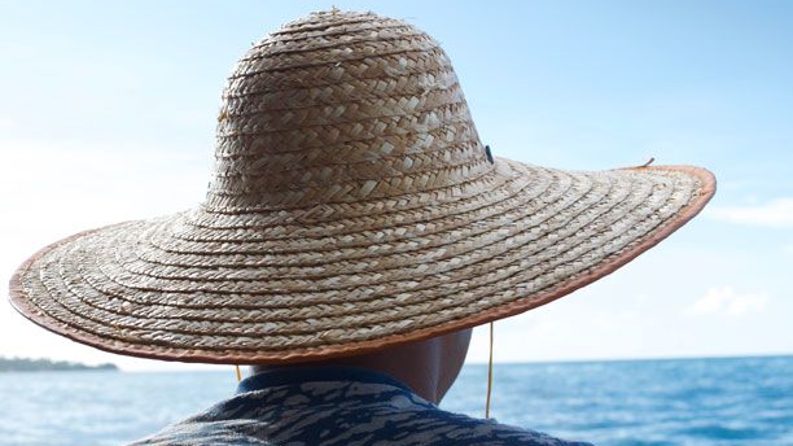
Input: i need the depth for the straw hat near column 347, row 218
Use mm.
Output: 1086
Input: From where the camera stands, is the hat crown near column 342, row 118 or the yellow rope near column 490, row 371 closer?
Output: hat crown
Input: I'd like the distance from the camera to the point at column 227, row 175. Use mm.
Output: 1162
Input: how far apart the hat crown near column 342, row 118 and the straw hat near column 347, row 218
Use mm.
Output: 69
Input: what depth is the point at column 410, row 239 at
Use mm.
Output: 1079
Input: How far away from the viewer does the point at column 257, row 208 sit, in mm?
Output: 1131
